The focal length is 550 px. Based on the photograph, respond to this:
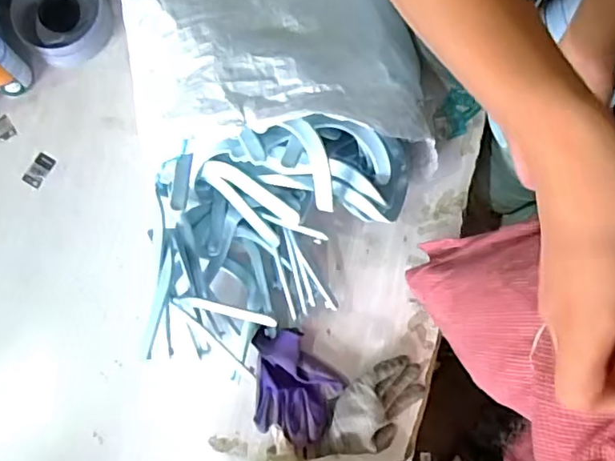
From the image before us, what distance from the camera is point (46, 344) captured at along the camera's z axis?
0.818 meters

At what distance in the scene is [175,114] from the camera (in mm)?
681

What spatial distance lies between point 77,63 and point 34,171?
19.0 centimetres

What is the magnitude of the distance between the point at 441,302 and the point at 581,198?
1.219 feet

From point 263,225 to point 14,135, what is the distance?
1.482 feet

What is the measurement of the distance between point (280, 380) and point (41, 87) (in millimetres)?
605

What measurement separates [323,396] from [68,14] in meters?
0.726

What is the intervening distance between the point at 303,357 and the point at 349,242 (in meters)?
0.186

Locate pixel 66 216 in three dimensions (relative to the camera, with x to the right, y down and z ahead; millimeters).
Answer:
(-377, -22, 852)

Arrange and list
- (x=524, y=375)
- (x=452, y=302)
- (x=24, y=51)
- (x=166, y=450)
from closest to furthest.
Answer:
(x=524, y=375) < (x=452, y=302) < (x=166, y=450) < (x=24, y=51)

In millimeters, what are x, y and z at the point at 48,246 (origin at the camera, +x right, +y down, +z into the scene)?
(-403, 24, 845)

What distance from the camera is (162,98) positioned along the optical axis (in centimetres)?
71.7

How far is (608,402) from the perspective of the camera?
11.44 inches

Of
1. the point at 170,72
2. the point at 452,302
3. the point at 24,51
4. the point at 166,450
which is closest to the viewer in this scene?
the point at 452,302

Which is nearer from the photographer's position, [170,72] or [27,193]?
[170,72]

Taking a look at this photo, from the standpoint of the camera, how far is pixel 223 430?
796mm

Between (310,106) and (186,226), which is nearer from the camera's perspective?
(310,106)

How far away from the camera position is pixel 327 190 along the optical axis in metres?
0.704

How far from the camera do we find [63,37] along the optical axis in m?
0.878

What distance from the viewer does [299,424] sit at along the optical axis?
782mm

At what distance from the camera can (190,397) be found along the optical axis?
2.642 feet

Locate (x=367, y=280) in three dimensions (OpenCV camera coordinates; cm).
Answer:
(9.2, 7.6, 84.2)

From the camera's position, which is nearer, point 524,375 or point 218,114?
point 524,375
